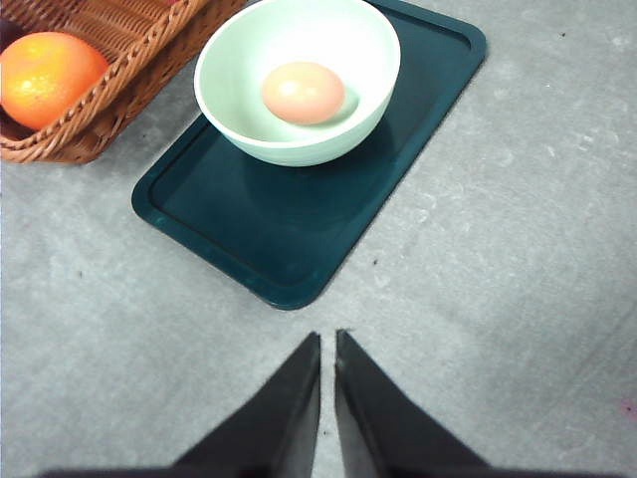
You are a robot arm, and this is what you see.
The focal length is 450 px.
Subtracting the depth of the spot at pixel (x=171, y=356) from that of the spot at pixel (x=170, y=53) gives 7.2 centimeters.
The front-to-back separation from the spot at pixel (x=579, y=316) back to the spot at pixel (x=560, y=61) is 7.8 centimeters.
The estimated depth of the spot at pixel (x=345, y=197) from the camera is 31.3 centimeters.
Relative to the camera, the spot at pixel (x=541, y=282) sits at a depth of 27.5 centimeters.
From the viewpoint of this photo, the spot at pixel (x=553, y=356) is 25.7 centimeters away.
